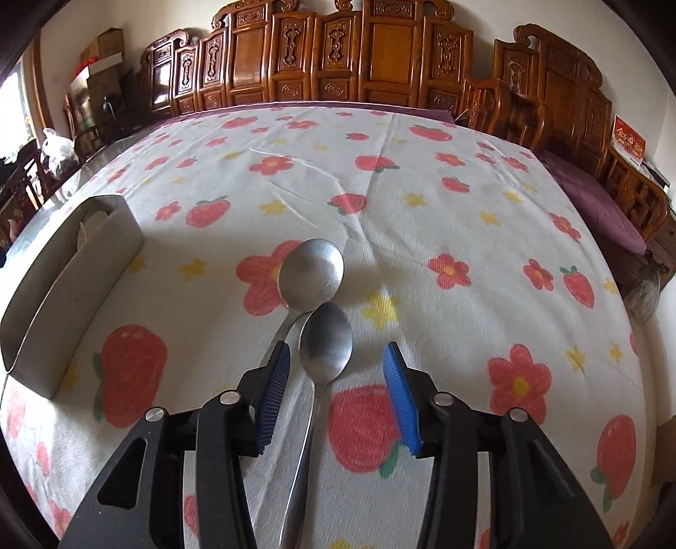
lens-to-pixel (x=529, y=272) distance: 18.1 cm
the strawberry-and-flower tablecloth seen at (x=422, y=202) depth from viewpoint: 23.5 cm
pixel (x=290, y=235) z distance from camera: 20.6 cm
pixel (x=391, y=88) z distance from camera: 86.5 cm
